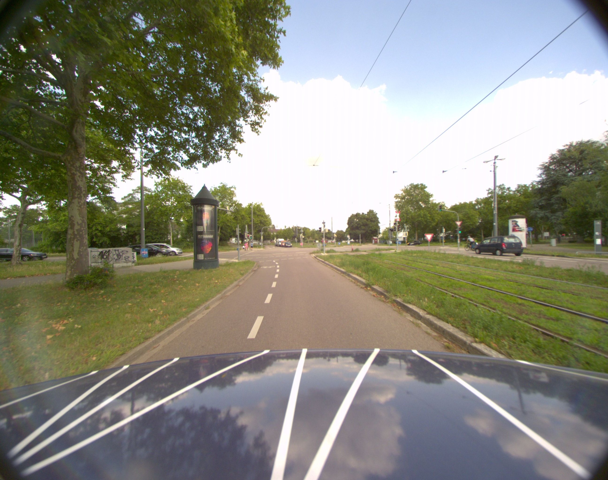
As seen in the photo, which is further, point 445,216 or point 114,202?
point 445,216

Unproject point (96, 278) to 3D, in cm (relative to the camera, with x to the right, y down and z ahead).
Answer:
(-647, 111, 663)

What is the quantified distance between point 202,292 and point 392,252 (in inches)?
807

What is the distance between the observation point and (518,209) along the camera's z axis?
43.0m

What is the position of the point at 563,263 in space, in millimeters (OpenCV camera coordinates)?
(15493, 1237, 12822)

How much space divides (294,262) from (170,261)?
37.9ft

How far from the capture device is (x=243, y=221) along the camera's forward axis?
50.7 meters

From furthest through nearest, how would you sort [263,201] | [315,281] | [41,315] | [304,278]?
1. [263,201]
2. [304,278]
3. [315,281]
4. [41,315]

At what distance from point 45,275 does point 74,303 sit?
11.3m

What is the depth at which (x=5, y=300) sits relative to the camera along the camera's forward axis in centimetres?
614

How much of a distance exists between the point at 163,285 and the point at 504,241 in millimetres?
23344

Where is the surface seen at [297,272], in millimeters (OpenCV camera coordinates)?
(-438, 1637, 11518)

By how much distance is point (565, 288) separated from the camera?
657 centimetres

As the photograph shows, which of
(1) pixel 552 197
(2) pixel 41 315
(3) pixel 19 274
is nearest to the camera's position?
(2) pixel 41 315

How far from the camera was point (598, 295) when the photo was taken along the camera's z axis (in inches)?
228

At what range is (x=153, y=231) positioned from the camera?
43.0 m

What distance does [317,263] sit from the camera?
14869mm

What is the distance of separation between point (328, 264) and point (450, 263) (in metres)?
7.70

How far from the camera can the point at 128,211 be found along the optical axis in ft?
129

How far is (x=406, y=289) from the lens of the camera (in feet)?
20.6

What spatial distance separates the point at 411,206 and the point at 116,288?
66.6 m

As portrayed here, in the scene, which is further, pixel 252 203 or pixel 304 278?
pixel 252 203

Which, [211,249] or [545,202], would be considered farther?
[545,202]
